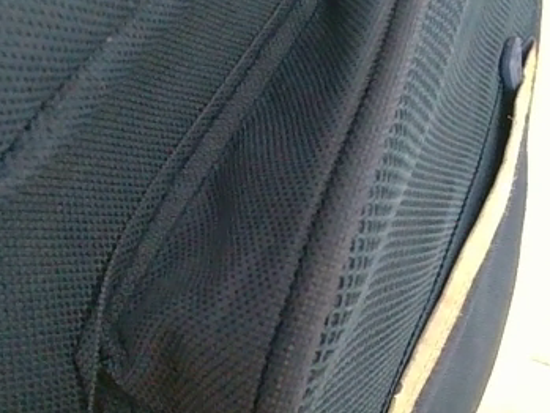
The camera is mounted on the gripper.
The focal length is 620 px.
The front-to-back separation from the spot at (85,264) back to the spot at (536,293) is 501 mm.
The distance from the camera to the spot at (19,278) is 86 mm.
Of the spot at (527,322) and the spot at (71,308), the camera is closer to the spot at (71,308).
Seen from the camera, the spot at (90,16) lies at a depth of 87 mm.
The camera depth at the spot at (177,148) is 100 mm.
